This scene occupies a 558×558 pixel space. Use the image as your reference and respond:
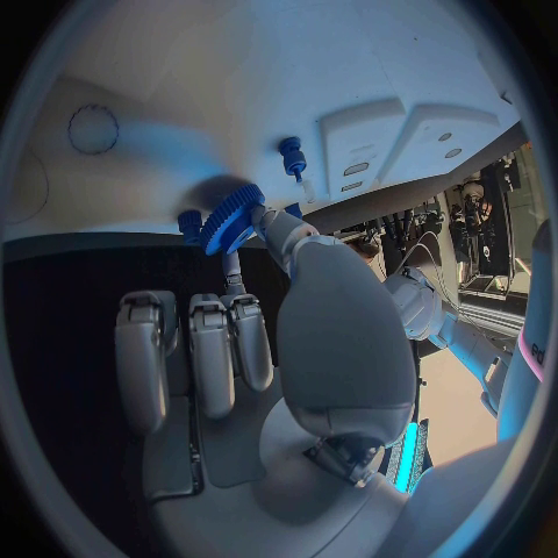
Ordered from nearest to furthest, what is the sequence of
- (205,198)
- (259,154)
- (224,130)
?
(224,130), (259,154), (205,198)

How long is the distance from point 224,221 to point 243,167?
33mm

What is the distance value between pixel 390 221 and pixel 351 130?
77.1 cm

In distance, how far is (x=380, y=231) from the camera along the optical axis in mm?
1068

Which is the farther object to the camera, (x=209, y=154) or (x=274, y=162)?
(x=274, y=162)

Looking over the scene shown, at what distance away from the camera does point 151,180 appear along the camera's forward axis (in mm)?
67

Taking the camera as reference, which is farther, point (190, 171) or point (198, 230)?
point (198, 230)

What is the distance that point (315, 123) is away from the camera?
2.77 inches

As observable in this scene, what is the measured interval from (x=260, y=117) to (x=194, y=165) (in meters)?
0.04

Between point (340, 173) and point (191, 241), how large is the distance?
13.9 cm

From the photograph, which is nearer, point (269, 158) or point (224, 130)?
point (224, 130)

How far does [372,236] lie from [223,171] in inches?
56.10

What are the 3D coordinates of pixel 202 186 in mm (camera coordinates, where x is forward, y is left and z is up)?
(96, 50, 52)

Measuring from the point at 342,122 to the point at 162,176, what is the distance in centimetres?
10.4

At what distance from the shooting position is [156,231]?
4.91 inches

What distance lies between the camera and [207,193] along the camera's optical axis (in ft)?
0.35

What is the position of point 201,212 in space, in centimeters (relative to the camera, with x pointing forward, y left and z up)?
(13.0, 6.7, 4.9)

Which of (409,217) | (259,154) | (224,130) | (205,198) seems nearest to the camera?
(224,130)

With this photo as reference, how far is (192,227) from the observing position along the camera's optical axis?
0.402 ft

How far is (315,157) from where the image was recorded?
0.10 m

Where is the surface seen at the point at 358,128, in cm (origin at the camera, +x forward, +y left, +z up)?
(6.6, -4.8, 6.9)

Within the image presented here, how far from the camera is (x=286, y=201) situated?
0.17 meters

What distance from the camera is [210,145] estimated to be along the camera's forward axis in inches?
2.61
